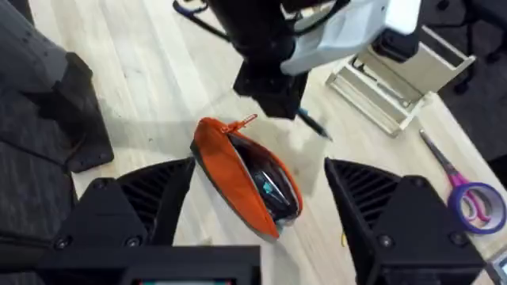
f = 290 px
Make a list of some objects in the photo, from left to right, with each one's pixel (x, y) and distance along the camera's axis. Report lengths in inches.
- orange pencil case: [257, 184]; 20.1 in
- purple scissors: [458, 181]; 22.9 in

